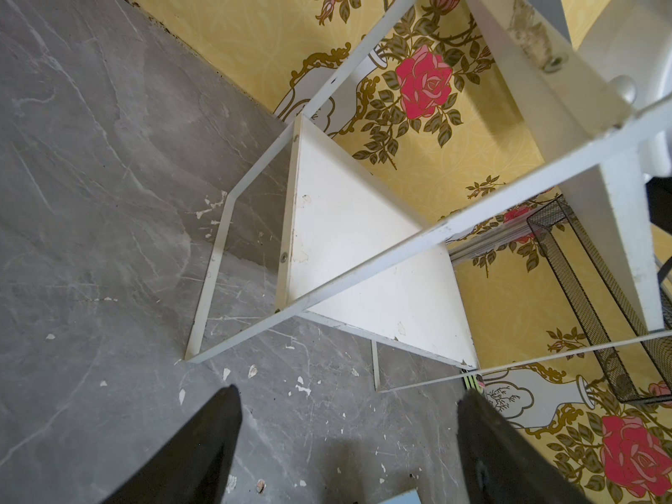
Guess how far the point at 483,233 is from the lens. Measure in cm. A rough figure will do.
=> 91 cm.
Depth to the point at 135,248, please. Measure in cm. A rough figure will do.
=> 28 cm.
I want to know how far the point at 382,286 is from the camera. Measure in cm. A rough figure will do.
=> 27 cm.
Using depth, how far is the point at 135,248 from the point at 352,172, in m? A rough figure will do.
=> 0.23 m.
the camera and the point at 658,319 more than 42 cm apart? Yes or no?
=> No.
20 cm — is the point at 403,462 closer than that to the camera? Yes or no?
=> No.
